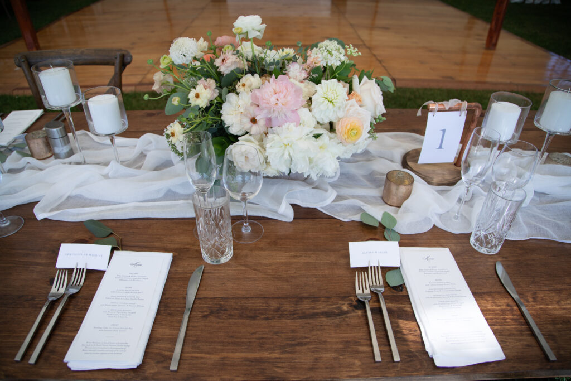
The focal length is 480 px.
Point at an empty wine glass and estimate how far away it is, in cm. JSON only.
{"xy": [473, 171], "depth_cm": 84.8}
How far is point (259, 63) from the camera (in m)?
0.958
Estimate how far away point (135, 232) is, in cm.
86.8
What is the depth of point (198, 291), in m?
0.749
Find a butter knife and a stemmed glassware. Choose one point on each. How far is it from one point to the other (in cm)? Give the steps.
Butter knife: at (187, 313), depth ≈ 70.7 cm
Stemmed glassware: at (58, 89), depth ≈ 101.5 cm
Difference across the image ≈ 52.1 cm
Depth difference = 101.5 - 70.7 = 30.8 cm
Total distance = √(difference across the image² + depth difference²) = √(52.1² + 30.8²) = 60.5 cm
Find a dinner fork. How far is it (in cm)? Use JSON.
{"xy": [68, 292], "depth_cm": 74.3}
